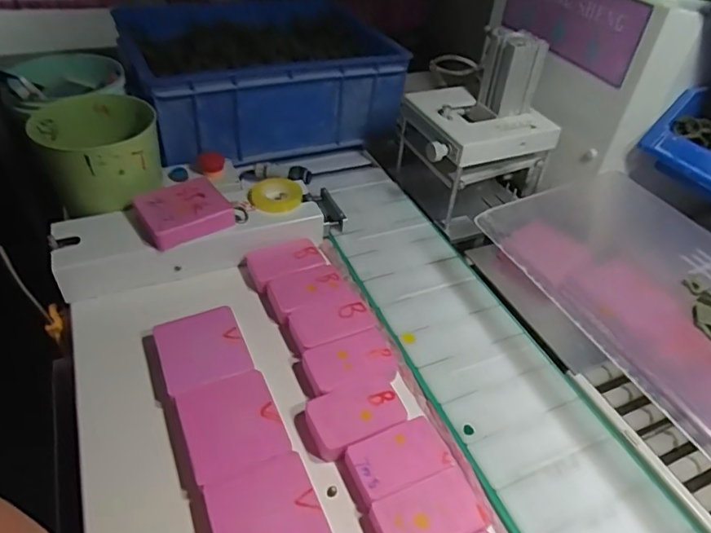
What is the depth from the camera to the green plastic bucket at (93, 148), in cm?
52.2
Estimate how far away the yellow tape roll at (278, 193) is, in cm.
55.0
